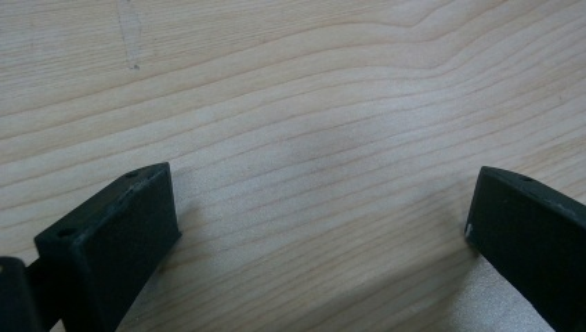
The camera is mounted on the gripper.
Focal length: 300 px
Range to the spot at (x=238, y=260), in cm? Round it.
10 centimetres or so.

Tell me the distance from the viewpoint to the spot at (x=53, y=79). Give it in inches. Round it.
Somewhere near 5 inches.

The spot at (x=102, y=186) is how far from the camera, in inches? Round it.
Its depth is about 4 inches.

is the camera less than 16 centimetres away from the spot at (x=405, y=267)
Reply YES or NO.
YES.

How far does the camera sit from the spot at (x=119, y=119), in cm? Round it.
Approximately 12 centimetres.

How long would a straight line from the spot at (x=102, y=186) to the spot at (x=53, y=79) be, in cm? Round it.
6 centimetres or so.

